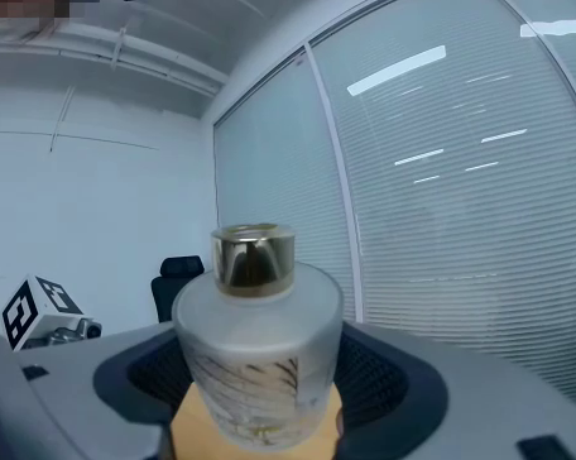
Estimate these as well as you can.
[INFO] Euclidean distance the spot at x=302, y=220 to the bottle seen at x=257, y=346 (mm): 979
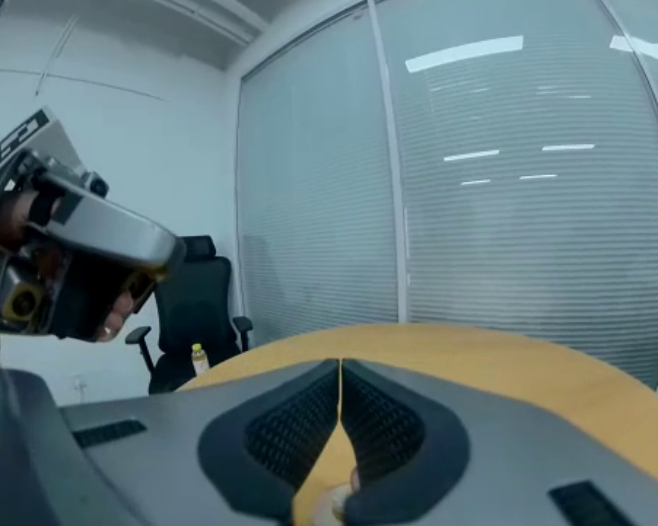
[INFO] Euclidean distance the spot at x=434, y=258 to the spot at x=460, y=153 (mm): 397
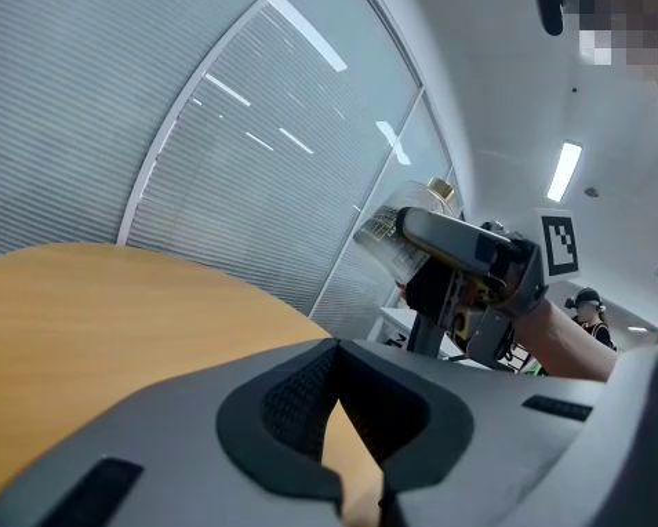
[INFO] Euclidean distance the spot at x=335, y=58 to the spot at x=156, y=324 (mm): 1237
